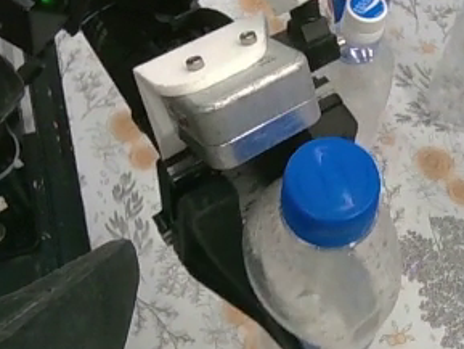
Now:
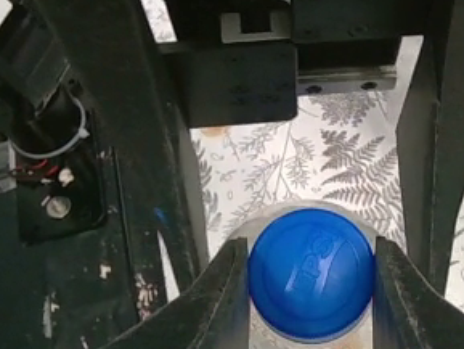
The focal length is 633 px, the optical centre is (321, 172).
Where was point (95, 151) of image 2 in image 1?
[28, 181]
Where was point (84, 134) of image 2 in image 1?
[18, 164]
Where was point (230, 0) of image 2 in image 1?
moved
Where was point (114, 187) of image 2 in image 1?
[48, 214]
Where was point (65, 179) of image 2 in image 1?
out of view
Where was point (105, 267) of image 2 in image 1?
hidden
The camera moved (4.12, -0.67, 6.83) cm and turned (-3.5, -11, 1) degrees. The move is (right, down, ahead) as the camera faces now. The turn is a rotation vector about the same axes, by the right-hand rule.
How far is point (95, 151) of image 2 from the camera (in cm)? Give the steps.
Match in image 1: (28, 181)
Lens distortion: small
Without the rotation = (28, 181) rotated by (3.5, 11, -1) degrees = (165, 147)
Parallax in x = 165 - 95 = 70 px
Pixels from centre = 165 - 321 = -156 px
Depth = (focal length * move right - pixels from centre * move ahead) / parallax = (633 * 4.12 - (-156) * 6.83) / 70 = (2607.96 - (-1065.48)) / 70 = 3673.44 / 70 = 52.5 cm
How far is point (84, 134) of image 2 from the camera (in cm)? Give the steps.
Match in image 1: (18, 164)
Lens distortion: small
Without the rotation = (18, 164) rotated by (3.5, 11, -1) degrees = (155, 131)
Parallax in x = 155 - 84 = 71 px
Pixels from centre = 155 - 321 = -166 px
Depth = (focal length * move right - pixels from centre * move ahead) / parallax = (633 * 4.12 - (-166) * 6.83) / 71 = (2607.96 - (-1133.78)) / 71 = 3741.74 / 71 = 52.7 cm
